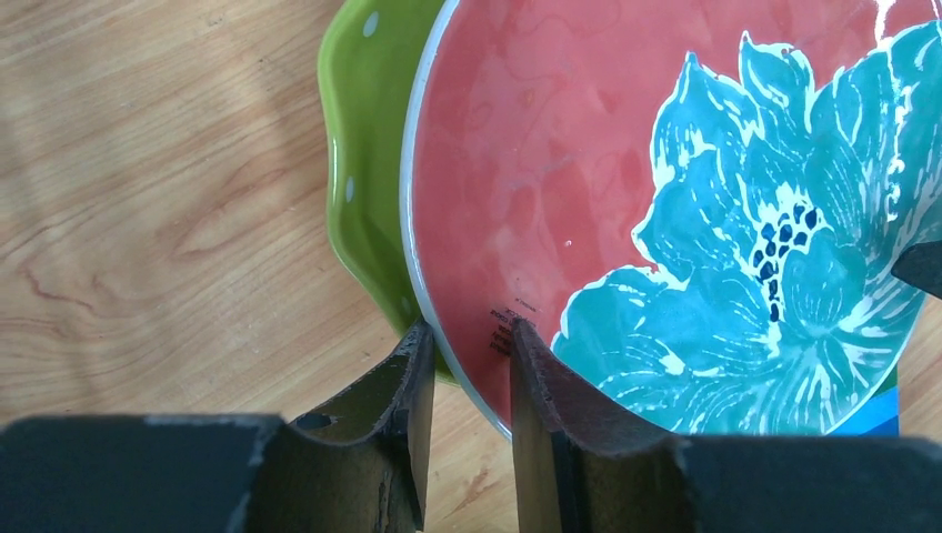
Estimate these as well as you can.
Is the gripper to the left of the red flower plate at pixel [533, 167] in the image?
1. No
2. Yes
2. Yes
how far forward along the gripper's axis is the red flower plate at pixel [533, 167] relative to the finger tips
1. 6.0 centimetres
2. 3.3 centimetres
2. 3.3 centimetres
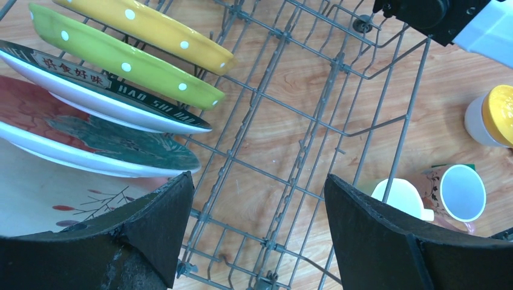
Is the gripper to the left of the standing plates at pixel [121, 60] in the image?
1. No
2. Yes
1. No
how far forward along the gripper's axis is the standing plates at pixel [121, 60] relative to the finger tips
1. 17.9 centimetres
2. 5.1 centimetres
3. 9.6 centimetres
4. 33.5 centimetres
3. 9.6 centimetres
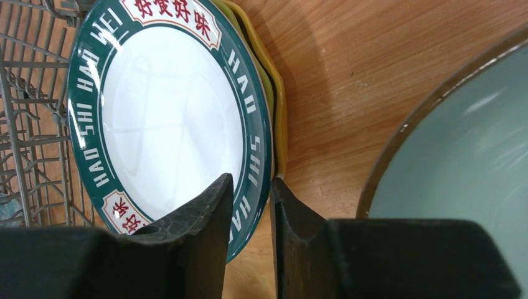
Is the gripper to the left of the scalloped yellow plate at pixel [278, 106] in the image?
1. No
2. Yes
2. Yes
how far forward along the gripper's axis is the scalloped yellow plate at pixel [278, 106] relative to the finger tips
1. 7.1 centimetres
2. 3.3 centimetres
2. 3.3 centimetres
